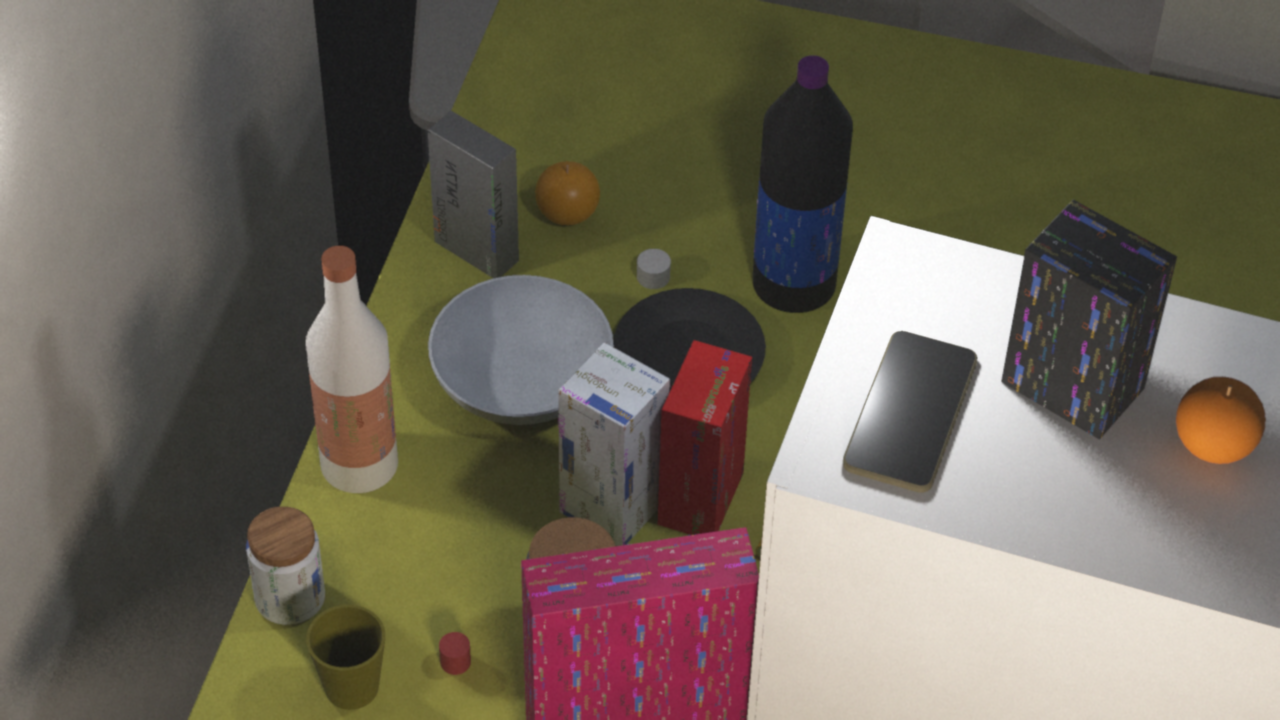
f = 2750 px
Question: How far away from the viewer does point (560, 440) sit? Roughly is fine.
Answer: 2.6 meters

Question: is point (369, 288) more distant from the lens than the jar near (285, 565)
Answer: yep

Question: Of the two, point (372, 238) and the bowl near (514, 346), which one is farther back?
Answer: point (372, 238)

Question: Can you tell how far the box near (474, 194) is from the camera? Roughly is fine.
Answer: 2.8 meters

